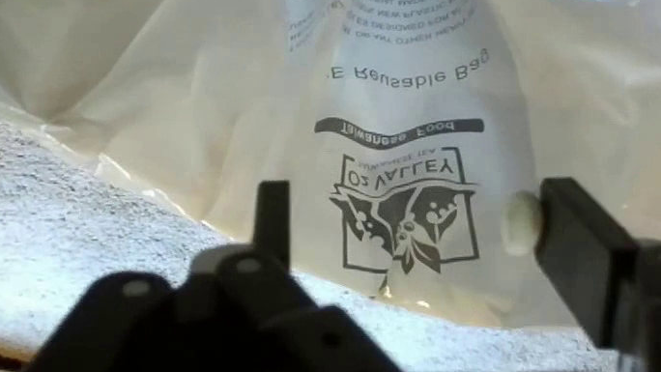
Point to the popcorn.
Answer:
[520, 224]

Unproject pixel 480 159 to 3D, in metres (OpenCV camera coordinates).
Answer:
(0.065, -0.012, 0.313)

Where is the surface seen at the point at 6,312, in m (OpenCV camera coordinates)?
(-0.952, 0.371, 2.060)

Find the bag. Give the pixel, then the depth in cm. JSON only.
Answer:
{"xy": [404, 100], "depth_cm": 33.9}

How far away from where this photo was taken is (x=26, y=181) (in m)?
1.560

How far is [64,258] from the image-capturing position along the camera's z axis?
1.797m

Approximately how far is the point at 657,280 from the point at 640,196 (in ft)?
0.382

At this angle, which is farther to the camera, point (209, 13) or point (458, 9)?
point (458, 9)

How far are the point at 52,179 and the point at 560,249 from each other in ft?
5.038

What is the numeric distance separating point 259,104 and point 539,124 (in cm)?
11.7

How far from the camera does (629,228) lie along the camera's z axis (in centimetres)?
23.4

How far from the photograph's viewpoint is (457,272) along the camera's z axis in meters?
0.288

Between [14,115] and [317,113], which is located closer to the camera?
[14,115]

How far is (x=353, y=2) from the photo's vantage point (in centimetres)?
34.8

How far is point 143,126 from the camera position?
0.247 meters

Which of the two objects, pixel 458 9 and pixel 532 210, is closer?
pixel 532 210

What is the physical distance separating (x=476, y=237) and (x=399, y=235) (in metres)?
0.031

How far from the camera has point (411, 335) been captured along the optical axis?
1.999 metres

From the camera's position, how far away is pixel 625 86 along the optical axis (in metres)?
0.227
